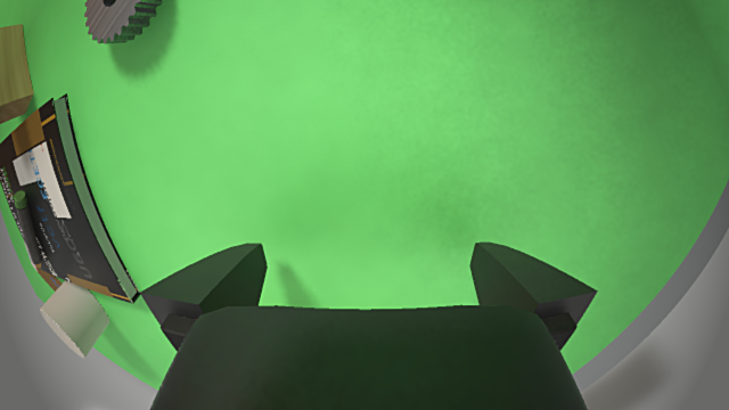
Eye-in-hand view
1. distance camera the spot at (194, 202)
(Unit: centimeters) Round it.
The spot at (194, 202) sits about 10 centimeters away.
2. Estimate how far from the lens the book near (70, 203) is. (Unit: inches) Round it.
The book near (70, 203) sits about 4 inches away.
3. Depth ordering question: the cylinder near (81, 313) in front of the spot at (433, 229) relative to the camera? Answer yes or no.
No.
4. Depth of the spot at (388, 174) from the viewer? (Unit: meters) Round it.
0.09 meters.
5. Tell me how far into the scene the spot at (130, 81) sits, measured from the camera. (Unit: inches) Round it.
Roughly 3 inches from the viewpoint.
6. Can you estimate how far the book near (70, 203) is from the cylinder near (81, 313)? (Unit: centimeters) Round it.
Just about 12 centimeters.
